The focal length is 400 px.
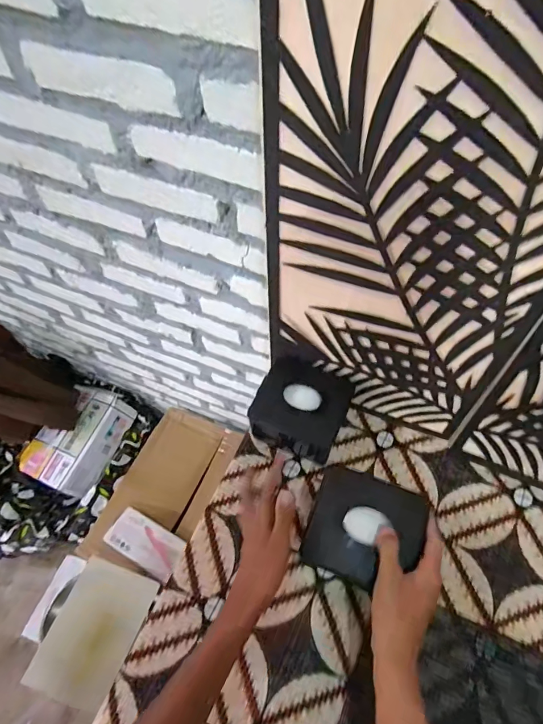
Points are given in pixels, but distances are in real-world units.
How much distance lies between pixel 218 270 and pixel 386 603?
51.7 cm

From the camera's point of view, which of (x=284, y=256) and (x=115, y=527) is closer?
(x=284, y=256)

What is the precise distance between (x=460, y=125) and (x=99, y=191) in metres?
0.50

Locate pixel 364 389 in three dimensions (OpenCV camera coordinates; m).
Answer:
(0.141, 0.044, 0.587)

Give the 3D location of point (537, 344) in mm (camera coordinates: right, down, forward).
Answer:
(286, -17, 414)

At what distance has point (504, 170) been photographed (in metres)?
0.32

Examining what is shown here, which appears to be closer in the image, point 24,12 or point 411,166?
point 411,166

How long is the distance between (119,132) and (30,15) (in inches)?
4.58

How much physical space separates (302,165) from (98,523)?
994 mm

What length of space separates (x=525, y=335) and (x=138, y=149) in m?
0.51

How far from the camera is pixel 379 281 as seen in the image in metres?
0.45

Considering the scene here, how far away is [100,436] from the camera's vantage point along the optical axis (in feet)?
3.86

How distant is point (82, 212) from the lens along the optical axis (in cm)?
68.4

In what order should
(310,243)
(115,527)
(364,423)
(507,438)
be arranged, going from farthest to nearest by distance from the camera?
(115,527) → (364,423) → (507,438) → (310,243)

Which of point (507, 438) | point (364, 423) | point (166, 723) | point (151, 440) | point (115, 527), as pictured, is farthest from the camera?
point (151, 440)

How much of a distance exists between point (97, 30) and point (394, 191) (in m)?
0.34

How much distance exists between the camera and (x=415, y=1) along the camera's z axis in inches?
11.15

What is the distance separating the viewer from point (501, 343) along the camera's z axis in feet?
1.41

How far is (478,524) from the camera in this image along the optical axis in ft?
1.71

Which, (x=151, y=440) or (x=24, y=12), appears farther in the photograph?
(x=151, y=440)

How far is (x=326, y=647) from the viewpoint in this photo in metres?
0.45

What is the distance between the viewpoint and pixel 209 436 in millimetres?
1188

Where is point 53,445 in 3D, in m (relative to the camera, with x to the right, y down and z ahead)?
(-0.616, 0.247, 1.161)
